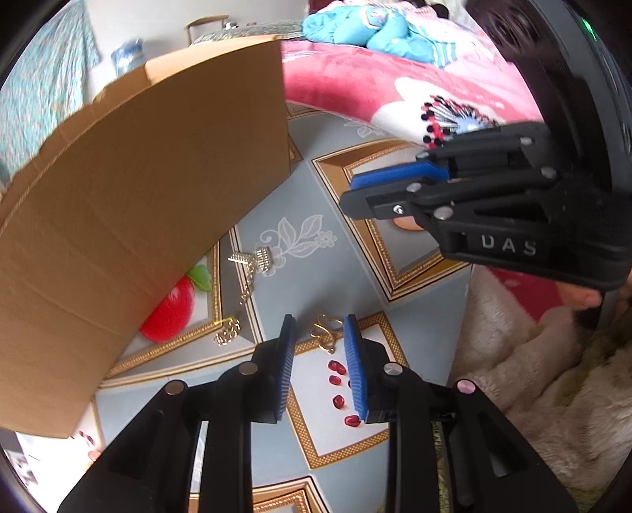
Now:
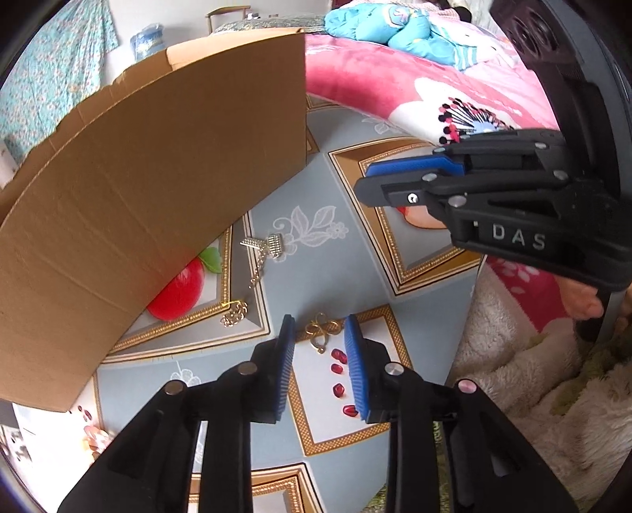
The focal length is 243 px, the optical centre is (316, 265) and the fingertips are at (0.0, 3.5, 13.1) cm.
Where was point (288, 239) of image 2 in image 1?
[276, 251]
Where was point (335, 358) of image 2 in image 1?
[333, 370]
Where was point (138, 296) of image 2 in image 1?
[129, 320]
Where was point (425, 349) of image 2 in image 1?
[423, 354]
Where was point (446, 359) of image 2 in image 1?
[445, 361]
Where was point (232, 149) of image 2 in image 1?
[212, 163]
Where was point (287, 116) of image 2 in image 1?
[266, 125]
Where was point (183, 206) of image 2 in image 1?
[166, 225]
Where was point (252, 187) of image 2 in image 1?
[237, 201]
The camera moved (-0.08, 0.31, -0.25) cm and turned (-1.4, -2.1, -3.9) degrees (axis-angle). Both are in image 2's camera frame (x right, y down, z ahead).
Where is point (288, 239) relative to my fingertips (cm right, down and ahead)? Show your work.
Same point in image 1: (276, 251)
Lens distortion: small
With the camera's turn undone = (276, 251) rotated by (1.4, 2.1, 3.9) degrees = (286, 243)
Parallax in y = 243 − 239 = 4 px, too small to triangulate
Depth ≈ 15.5 cm
Right of the camera = (x − centre x) × depth ÷ focal length = (288 − 316) × 15.5 ÷ 243 = -1.8 cm
Down from the camera = (y − centre y) × depth ÷ focal length = (239 − 265) × 15.5 ÷ 243 = -1.7 cm
From the fingertips = (right, down, depth) − fingertips = (-1.8, -1.7, 15.5) − (0.0, 3.5, 13.1) = (-1.8, -5.2, 2.4) cm
Between the fingers? no
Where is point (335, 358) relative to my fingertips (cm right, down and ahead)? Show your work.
Same point in image 1: (333, 370)
Lens distortion: small
With the camera's turn undone = (333, 370) rotated by (1.4, 2.1, 3.9) degrees = (335, 365)
Parallax in y = 365 − 358 = 7 px, too small to triangulate
Depth ≈ 11.9 cm
Right of the camera ≈ 1.0 cm
Down from the camera ≈ 4.8 cm
From the fingertips = (right, down, depth) − fingertips = (1.0, 4.8, 11.9) − (0.0, 3.5, 13.1) = (1.0, 1.3, -1.2) cm
Between the fingers? yes
